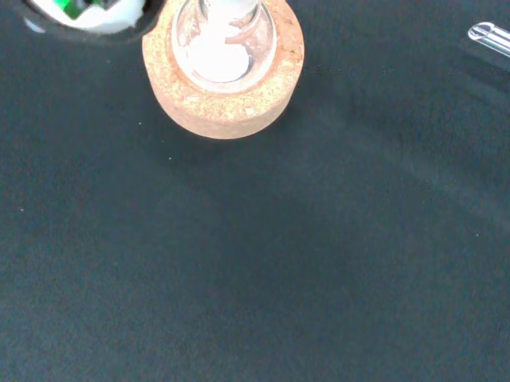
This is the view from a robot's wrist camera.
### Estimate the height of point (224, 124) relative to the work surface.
Approx. 23 millimeters.

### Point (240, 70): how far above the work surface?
Approx. 30 millimeters.

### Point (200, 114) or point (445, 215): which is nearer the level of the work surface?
Point (445, 215).

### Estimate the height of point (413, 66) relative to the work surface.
Approx. 0 millimeters.

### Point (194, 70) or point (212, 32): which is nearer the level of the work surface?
Point (194, 70).

